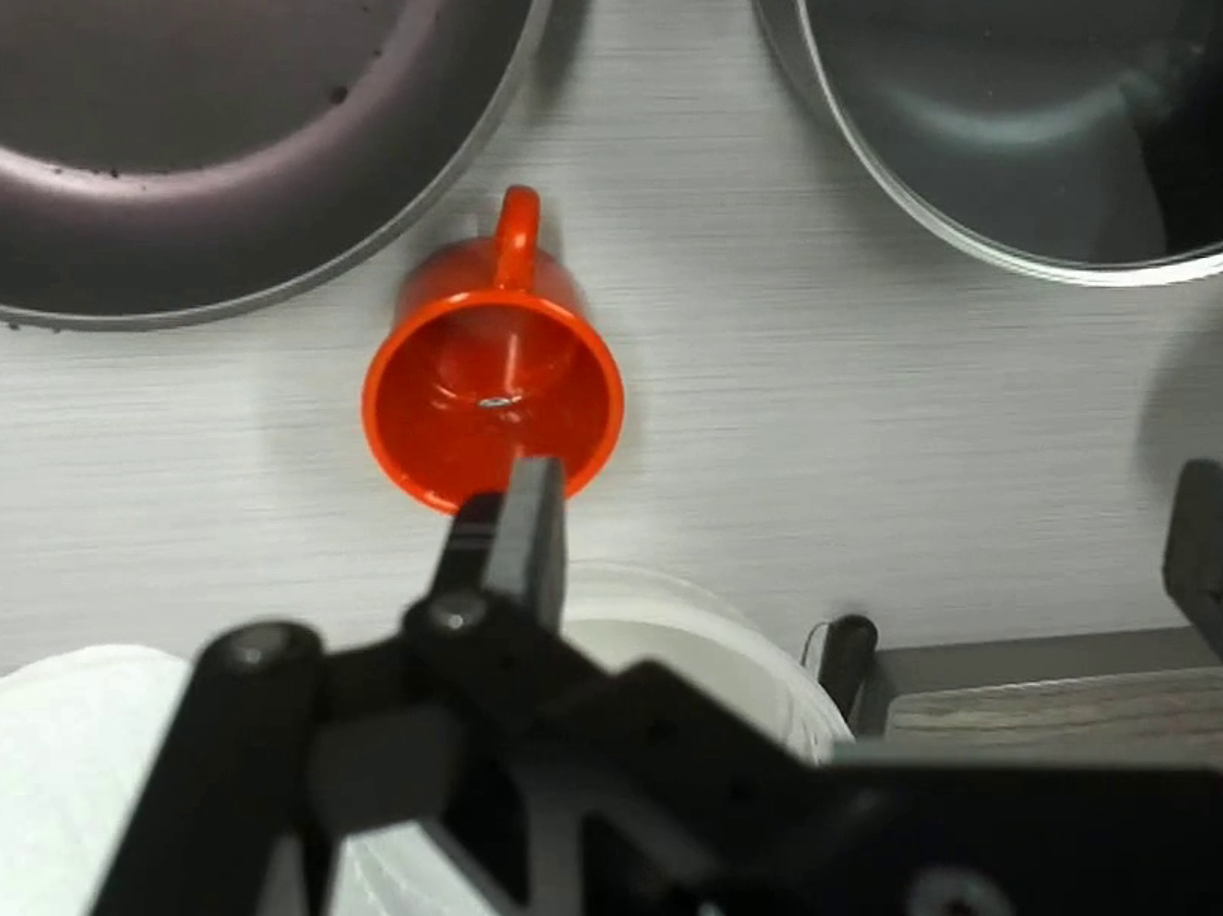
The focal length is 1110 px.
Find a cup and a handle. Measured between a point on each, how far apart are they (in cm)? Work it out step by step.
Cup: at (495, 390), depth: about 46.1 cm
Handle: at (515, 239), depth: about 38.2 cm
Gap in the image plane: about 5.6 cm
Depth gap = 46.1 - 38.2 = 7.9 cm
Total distance = sqrt(gap in the image plane^2 + depth gap^2) = sqrt(5.6^2 + 7.9^2) = 9.7 cm
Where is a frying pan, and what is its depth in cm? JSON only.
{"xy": [100, 61], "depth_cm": 39.7}
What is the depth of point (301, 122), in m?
0.415
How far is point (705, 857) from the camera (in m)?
0.081
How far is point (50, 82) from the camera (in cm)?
39.7
